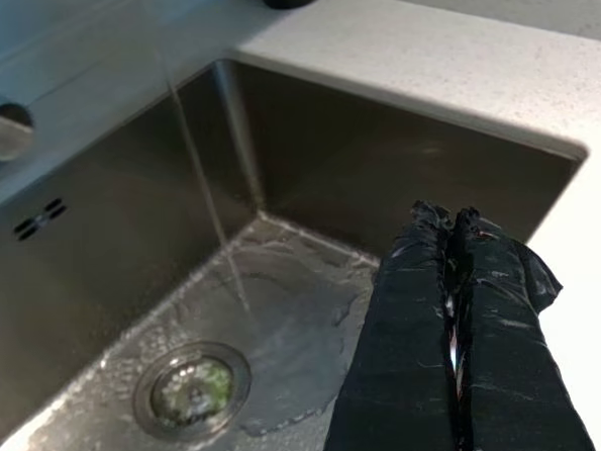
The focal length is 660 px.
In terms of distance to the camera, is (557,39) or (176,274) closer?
(557,39)

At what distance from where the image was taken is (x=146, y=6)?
0.761 meters

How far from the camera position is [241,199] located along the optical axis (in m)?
0.811

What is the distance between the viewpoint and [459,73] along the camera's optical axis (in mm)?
607

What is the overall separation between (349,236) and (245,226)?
0.140m

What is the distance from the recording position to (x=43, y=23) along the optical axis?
68.9cm

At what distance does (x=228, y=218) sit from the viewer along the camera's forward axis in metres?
0.803

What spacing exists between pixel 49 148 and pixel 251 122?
0.215m

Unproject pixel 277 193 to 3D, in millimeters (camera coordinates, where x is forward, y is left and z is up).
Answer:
(803, 25, 37)

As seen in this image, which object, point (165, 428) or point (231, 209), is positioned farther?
point (231, 209)

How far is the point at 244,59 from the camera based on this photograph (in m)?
0.711

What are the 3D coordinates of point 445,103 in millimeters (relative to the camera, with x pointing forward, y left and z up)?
(575, -128, 106)

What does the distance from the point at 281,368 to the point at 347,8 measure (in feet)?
1.287

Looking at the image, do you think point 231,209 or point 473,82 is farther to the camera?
point 231,209

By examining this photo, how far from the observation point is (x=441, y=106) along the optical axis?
577 millimetres

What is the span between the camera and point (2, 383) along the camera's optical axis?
63.6 centimetres

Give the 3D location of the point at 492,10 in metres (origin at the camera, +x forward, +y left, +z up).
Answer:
(0.667, -0.195, 0.216)

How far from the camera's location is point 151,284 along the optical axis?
2.428 feet

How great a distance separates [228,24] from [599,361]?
0.559 meters

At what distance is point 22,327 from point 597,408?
513 mm

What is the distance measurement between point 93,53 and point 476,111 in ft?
1.312
